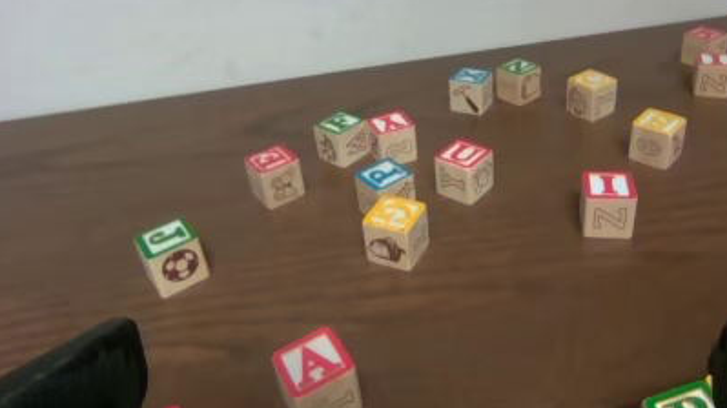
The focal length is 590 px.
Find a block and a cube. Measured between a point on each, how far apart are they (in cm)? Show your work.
Block: at (316, 368), depth ~ 26.1 cm
Cube: at (170, 250), depth ~ 34.1 cm
Offset across the image ~ 10.6 cm
Depth offset = 34.1 - 26.1 = 8.0 cm
Total distance = sqrt(offset across the image**2 + depth offset**2) = sqrt(10.6**2 + 8.0**2) = 13.3 cm
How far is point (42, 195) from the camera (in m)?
0.457
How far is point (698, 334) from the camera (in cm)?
30.0
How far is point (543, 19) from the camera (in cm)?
65.1
